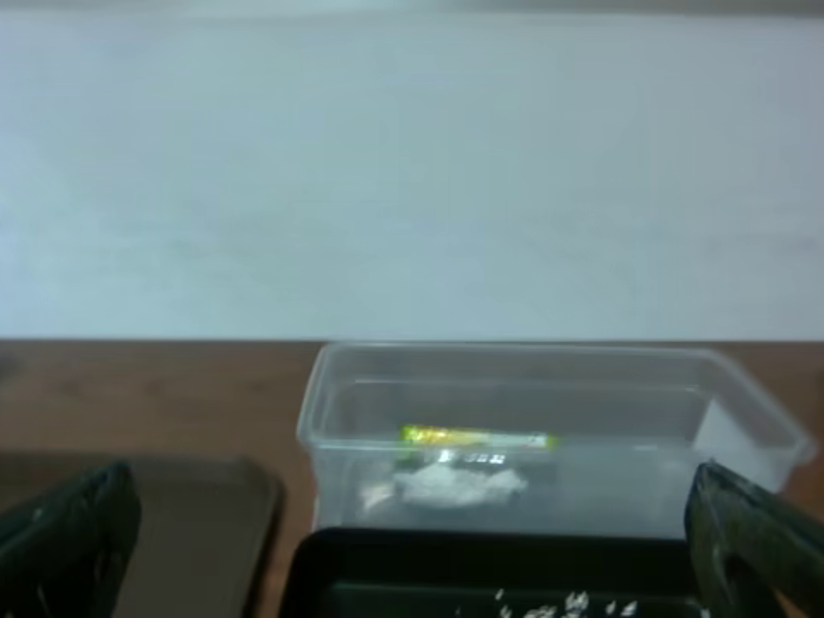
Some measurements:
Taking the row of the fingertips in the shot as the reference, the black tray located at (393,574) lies below it.
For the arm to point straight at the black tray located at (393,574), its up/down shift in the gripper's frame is 236 mm down.
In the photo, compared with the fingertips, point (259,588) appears lower.
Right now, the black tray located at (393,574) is 299 mm from the gripper tips.
